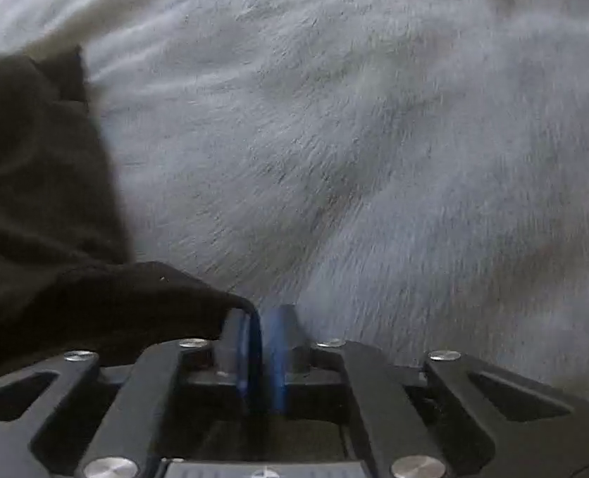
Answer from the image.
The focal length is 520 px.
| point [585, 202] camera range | 15 cm |
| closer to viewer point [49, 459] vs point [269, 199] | Point [49, 459] |
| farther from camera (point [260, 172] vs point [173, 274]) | Point [260, 172] |
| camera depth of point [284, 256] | 17 cm |
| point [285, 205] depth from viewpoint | 18 cm |
